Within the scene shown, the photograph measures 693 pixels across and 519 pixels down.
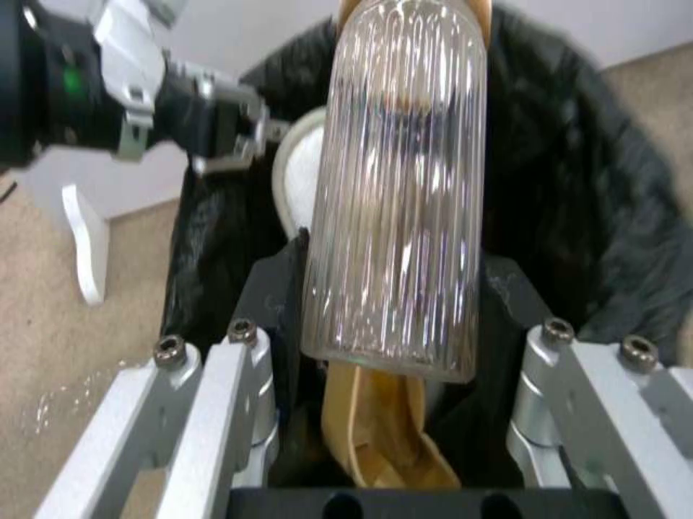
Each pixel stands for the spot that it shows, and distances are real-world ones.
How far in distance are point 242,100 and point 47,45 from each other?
0.091 metres

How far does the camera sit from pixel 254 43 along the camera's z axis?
0.548 m

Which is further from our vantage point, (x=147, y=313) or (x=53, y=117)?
(x=147, y=313)

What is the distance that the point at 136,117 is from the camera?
18.6 cm

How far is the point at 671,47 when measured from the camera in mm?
868

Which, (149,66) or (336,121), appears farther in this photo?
(149,66)

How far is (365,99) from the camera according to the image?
11.9 centimetres

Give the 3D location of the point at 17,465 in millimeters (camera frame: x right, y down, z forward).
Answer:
(-498, 230, 522)

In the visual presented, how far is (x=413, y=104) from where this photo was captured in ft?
0.382

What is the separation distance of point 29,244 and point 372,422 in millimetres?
780

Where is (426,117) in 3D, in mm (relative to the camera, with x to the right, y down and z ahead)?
(26, -36, 116)

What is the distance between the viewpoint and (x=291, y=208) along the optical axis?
0.238 m

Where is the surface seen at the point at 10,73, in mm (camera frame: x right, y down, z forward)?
(-144, -60, 148)

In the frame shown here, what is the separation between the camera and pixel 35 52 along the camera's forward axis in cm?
15.5

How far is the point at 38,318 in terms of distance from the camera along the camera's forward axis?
617 millimetres

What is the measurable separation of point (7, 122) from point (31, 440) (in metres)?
0.574

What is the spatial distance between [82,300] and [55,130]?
586mm

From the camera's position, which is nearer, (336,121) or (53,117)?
(336,121)

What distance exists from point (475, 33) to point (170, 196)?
0.721 metres

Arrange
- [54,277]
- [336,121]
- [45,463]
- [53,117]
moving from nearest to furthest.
[336,121]
[53,117]
[45,463]
[54,277]

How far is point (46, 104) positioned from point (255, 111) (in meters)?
0.103

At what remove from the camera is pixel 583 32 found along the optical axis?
0.746 metres

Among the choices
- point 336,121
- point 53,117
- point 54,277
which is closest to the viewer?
point 336,121
